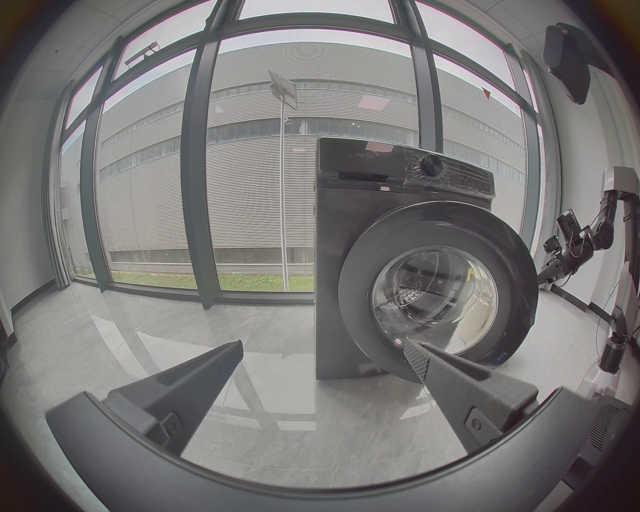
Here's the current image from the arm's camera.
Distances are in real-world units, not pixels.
Question: How far does point (286, 292) sit from point (387, 376)?
Answer: 0.823 meters.

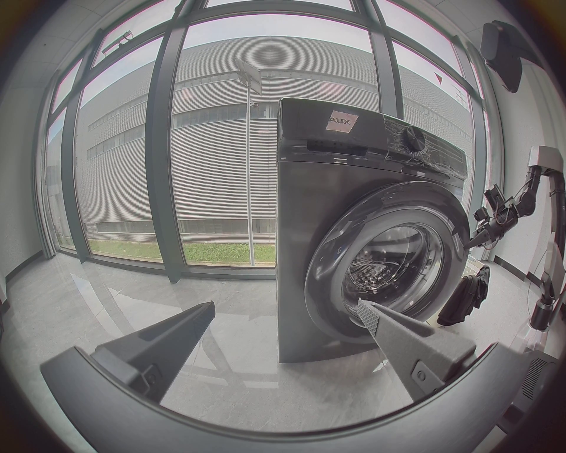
Question: How far does point (272, 152) sit from point (285, 279)?
Answer: 0.748 meters.

